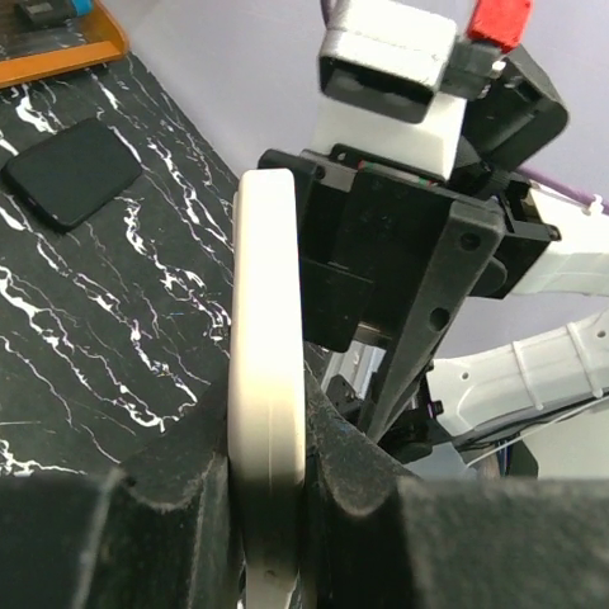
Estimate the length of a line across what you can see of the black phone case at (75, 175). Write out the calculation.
Real size ~ 7.8 cm
Endpoints: (47, 139), (99, 207)
Apparent size = sqrt((99 - 47)**2 + (207 - 139)**2) = 86 px
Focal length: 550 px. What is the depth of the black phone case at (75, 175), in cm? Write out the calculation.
Depth = focal length * real size / apparent size = 550 * 7.8 / 86 = 49.9 cm
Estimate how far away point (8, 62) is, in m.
0.489
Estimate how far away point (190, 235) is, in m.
0.613
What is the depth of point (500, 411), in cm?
50.7
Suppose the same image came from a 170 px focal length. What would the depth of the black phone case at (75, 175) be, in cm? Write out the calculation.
Depth = focal length * real size / apparent size = 170 * 7.8 / 86 = 15.4 cm
